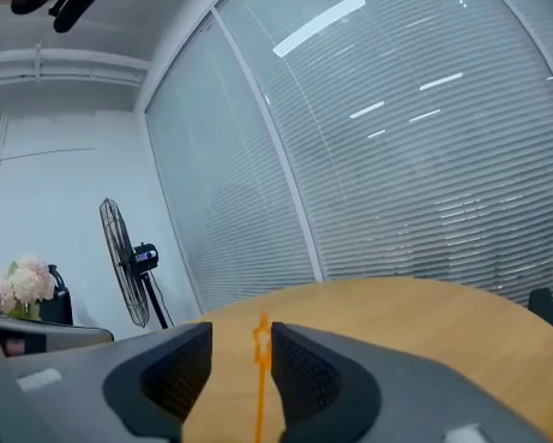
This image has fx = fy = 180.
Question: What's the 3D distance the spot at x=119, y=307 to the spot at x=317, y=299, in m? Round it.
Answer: 1.5

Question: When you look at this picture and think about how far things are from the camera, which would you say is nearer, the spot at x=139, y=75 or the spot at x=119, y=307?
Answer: spot at x=119, y=307

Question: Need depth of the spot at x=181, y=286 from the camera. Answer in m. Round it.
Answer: 1.4

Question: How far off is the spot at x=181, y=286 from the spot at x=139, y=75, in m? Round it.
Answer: 2.2

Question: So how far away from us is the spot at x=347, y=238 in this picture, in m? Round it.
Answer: 0.7

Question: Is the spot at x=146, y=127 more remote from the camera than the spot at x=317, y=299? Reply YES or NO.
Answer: YES

